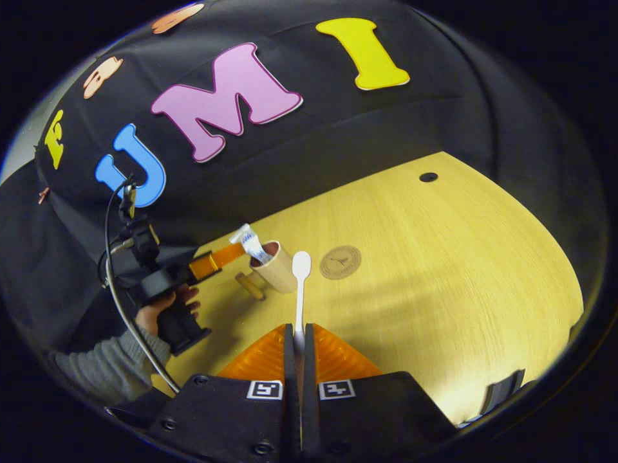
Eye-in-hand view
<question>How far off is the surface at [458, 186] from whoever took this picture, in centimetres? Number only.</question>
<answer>40.1</answer>
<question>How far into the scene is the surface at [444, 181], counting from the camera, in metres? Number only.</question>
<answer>0.439</answer>
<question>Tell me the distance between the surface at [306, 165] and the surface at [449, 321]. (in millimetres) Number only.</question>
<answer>573</answer>
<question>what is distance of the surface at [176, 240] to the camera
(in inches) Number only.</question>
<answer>30.6</answer>
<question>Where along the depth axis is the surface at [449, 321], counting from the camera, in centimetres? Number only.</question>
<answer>21.1</answer>
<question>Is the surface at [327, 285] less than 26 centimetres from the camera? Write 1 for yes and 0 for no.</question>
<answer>0</answer>
